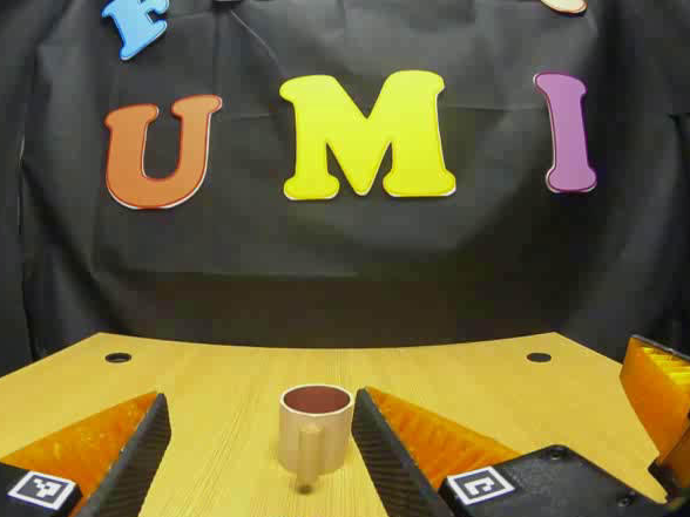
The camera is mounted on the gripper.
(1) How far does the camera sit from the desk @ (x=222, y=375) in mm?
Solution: 532 mm
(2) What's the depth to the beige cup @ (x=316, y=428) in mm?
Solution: 277 mm
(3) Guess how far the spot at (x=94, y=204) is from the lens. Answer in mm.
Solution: 691 mm
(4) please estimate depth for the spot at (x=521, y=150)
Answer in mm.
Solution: 691 mm
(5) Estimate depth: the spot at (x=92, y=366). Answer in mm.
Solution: 485 mm
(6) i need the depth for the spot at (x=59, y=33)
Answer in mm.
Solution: 622 mm
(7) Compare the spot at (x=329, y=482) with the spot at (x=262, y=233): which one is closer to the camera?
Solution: the spot at (x=329, y=482)
